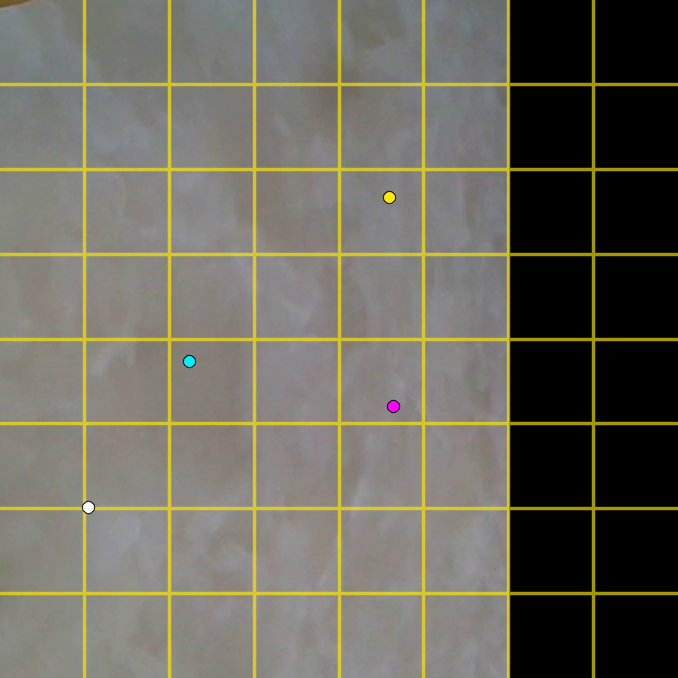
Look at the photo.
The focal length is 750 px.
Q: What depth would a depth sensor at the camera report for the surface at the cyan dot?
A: 23.2 cm.
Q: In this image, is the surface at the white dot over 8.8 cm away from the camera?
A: Yes.
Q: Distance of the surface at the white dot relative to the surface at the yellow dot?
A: 17.8 cm.
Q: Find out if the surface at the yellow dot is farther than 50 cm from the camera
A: No.
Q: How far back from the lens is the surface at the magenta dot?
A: 30.4 cm.
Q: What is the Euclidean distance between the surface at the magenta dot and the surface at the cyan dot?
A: 10.7 cm.
